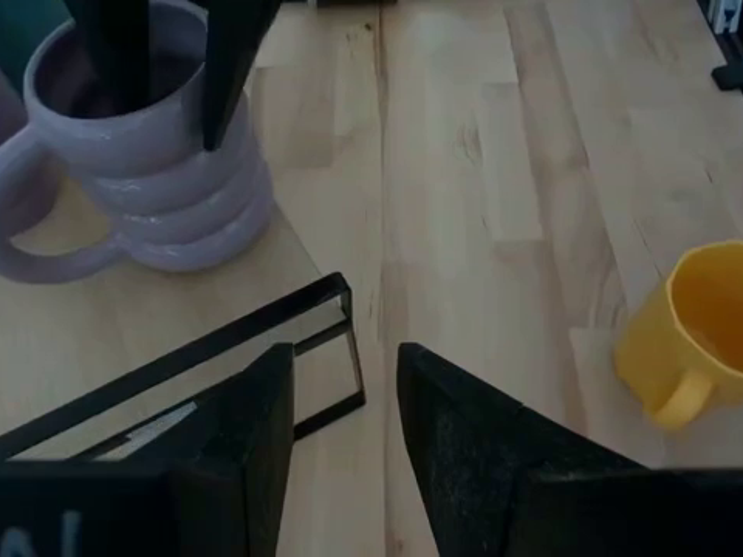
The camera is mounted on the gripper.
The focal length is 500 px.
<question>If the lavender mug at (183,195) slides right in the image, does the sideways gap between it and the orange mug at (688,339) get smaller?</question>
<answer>yes</answer>
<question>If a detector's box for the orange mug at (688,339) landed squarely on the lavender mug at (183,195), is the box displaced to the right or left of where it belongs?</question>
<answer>left</answer>
